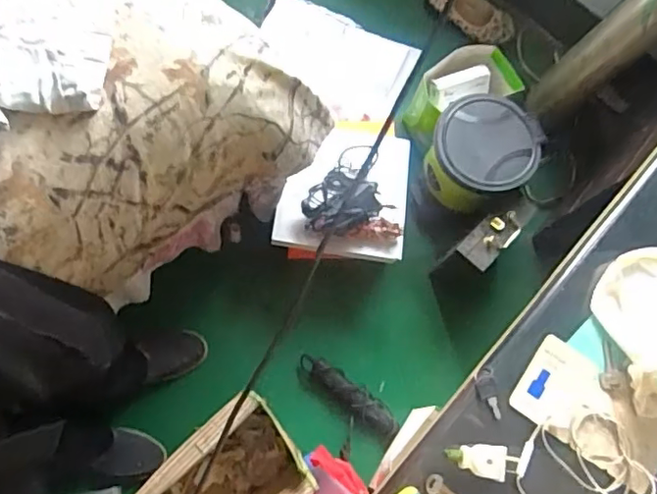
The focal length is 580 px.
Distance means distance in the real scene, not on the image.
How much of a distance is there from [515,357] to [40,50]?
659 mm

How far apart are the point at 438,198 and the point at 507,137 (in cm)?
22.0

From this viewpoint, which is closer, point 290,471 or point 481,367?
point 481,367

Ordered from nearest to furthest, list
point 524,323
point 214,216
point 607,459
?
1. point 607,459
2. point 524,323
3. point 214,216

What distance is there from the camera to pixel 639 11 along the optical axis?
52.96 inches

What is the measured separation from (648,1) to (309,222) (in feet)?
2.795

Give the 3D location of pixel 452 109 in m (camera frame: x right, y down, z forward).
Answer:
(0.272, -0.302, 1.338)

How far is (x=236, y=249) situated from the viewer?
1.424m

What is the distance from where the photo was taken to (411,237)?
148.5cm

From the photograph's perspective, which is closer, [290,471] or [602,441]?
[602,441]

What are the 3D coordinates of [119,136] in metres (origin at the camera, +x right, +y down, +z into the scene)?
(-0.281, -0.147, 0.771)

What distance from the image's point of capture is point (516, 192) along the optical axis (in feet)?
4.506

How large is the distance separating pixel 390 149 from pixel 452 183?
7.28 inches

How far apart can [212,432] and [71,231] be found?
0.513 metres

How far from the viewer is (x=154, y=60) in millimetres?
789

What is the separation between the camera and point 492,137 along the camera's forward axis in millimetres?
1326

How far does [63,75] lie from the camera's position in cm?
71.7

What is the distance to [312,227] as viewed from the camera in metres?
1.279

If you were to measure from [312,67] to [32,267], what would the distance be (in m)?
1.029

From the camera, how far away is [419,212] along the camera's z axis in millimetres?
1482

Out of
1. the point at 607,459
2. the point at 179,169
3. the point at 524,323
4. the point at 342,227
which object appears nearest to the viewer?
the point at 607,459

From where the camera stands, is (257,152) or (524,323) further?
(257,152)

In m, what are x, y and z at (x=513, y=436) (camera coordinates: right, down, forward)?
(0.182, 0.189, 0.583)
